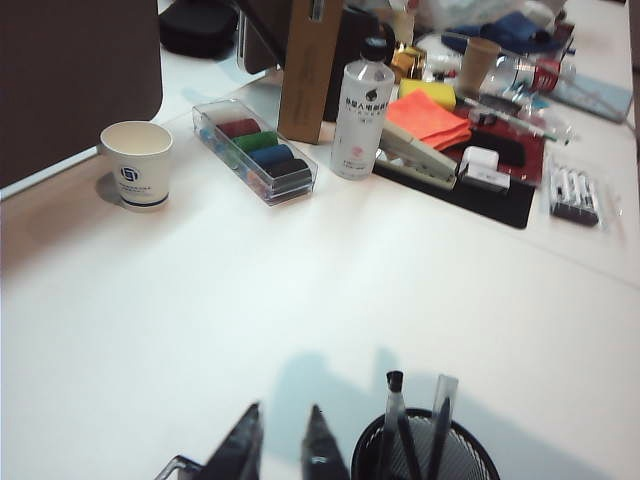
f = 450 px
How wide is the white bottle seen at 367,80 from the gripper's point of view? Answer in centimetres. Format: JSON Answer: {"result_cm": 6.2}
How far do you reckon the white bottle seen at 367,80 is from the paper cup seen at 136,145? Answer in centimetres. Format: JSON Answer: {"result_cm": 28.4}
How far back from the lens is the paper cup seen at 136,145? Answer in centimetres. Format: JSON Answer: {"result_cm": 50.8}
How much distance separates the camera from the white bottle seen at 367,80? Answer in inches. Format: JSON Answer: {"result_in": 22.2}
